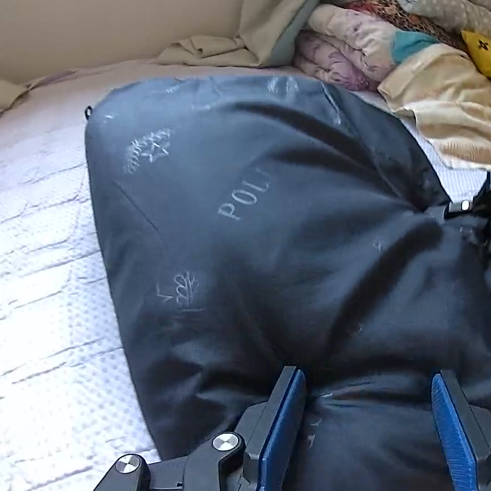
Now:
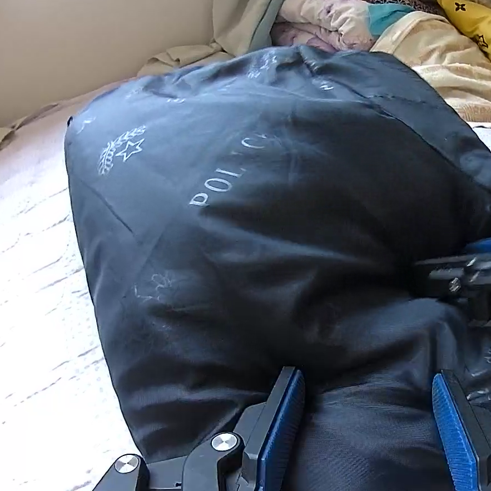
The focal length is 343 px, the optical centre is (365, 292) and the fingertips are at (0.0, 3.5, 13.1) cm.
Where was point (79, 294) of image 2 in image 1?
[86, 281]
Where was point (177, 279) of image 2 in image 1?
[197, 281]
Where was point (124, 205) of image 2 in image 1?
[150, 206]
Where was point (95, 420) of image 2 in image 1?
[100, 409]
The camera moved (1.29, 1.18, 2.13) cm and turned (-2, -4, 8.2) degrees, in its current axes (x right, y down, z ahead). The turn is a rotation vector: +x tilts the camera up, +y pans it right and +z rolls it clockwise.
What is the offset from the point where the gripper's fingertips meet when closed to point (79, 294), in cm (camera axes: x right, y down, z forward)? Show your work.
Same point in image 1: (86, 281)
Lens distortion: too large to triangulate
Estimated depth: about 16.8 cm
Right of the camera: about -18.8 cm
Down from the camera: about 0.1 cm
From the fingertips = (right, down, depth) - fingertips = (-18.8, 0.1, 16.8) - (0.0, 3.5, 13.1) = (-18.8, -3.4, 3.7) cm
Between the fingers? no
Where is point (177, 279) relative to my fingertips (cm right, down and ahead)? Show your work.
Same point in image 1: (197, 281)
Lens distortion: too large to triangulate
Estimated depth: about 10.3 cm
Right of the camera: about -6.3 cm
Down from the camera: about -0.5 cm
From the fingertips = (right, down, depth) - fingertips = (-6.3, -0.5, 10.3) - (0.0, 3.5, 13.1) = (-6.3, -4.0, -2.8) cm
Between the fingers? no
